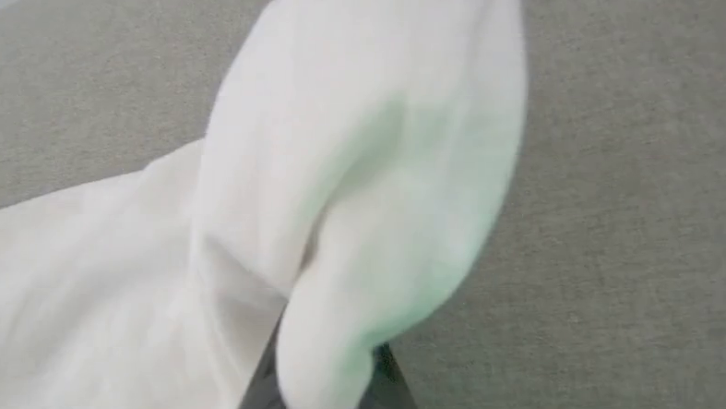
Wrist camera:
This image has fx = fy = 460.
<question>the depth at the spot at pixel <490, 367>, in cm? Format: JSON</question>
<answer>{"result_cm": 14.1}</answer>
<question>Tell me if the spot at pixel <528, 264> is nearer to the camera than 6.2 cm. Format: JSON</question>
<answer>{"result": false}</answer>
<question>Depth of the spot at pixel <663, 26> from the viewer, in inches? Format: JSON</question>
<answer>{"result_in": 7.1}</answer>
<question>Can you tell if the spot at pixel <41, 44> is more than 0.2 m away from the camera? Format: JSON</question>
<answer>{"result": true}</answer>
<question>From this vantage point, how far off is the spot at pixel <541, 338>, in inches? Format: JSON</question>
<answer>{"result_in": 5.6}</answer>
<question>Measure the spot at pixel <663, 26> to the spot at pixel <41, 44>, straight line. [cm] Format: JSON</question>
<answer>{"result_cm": 35.9}</answer>
